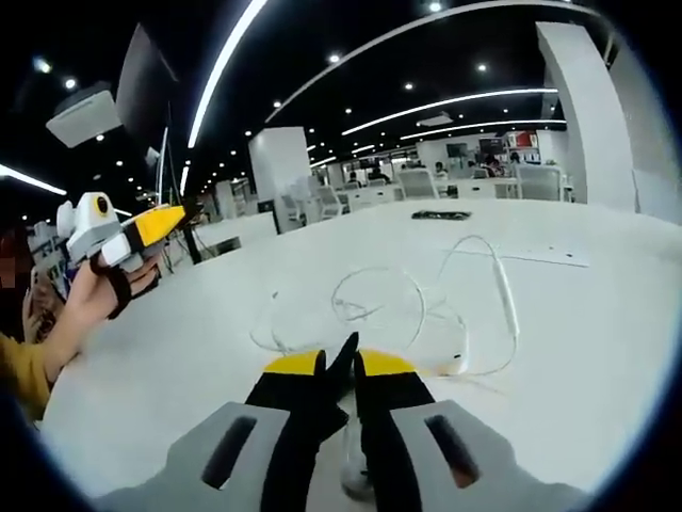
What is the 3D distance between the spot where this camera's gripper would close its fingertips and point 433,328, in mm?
63

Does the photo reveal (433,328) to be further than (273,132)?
No

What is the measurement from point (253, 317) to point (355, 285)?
115 millimetres

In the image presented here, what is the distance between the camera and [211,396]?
0.108 m

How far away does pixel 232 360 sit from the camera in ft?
0.479

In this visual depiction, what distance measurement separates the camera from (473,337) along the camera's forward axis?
0.128 meters

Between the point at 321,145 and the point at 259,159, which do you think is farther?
the point at 321,145

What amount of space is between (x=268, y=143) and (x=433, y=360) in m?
5.028

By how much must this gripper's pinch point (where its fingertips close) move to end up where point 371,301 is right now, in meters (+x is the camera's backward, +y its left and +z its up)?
(-0.081, -0.019, 0.011)

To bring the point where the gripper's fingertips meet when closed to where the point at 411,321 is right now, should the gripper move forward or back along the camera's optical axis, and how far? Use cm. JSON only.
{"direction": "forward", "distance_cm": 3.7}

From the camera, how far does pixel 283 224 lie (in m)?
4.584

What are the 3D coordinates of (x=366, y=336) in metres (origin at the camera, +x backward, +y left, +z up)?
(-0.158, -0.020, -0.061)

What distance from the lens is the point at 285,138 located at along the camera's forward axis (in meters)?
4.414

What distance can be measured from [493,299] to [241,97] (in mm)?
4211

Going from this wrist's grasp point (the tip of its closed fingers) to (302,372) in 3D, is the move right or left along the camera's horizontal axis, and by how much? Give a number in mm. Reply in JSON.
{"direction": "left", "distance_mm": 27}

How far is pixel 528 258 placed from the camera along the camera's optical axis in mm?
218

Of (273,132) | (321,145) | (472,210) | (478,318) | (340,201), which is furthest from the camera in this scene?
(321,145)

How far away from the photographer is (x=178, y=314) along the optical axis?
236 millimetres

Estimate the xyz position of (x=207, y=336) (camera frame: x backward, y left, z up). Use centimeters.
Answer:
(-18.0, 12.8, -7.9)

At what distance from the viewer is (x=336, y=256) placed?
36.7cm

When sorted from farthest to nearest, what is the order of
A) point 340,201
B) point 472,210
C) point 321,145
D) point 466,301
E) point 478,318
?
point 321,145 > point 340,201 > point 472,210 > point 466,301 > point 478,318

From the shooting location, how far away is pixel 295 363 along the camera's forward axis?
94mm

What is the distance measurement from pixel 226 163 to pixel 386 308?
598.3 cm

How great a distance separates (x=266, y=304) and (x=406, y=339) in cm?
15.4

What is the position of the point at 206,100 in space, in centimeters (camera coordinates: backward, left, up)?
(-215.2, 183.0, 210.8)

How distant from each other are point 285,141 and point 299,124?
24.19 inches
